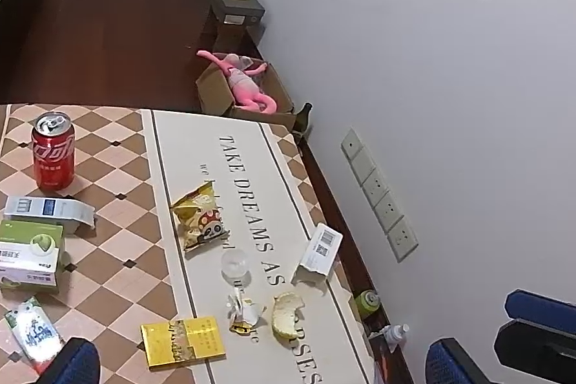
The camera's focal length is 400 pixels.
Pushed sideways the short way to the frame's border, which border does the red can at x=53, y=151 hit, left or right? Answer: Left.
Would the green box at x=27, y=255 be cut away before the middle if you cropped the photo bit by bit from its left side? Answer: Yes.
To remove the part of the green box at x=27, y=255 from the shot by discarding one half, right or left, which half goes? Answer: Left.
